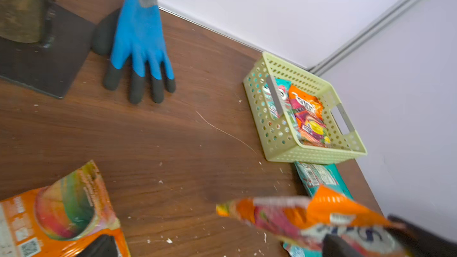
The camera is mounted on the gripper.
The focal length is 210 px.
Q1. how far left or right do the fingers have to go to be in line with the pale yellow basket seen at 283,148
(in cm)
A1. 12.1 to the right

Q2. Give the along-axis distance from the fingertip plane to the pale yellow basket seen at 283,148. (in cm) Leave out the unit.
A2. 26.2

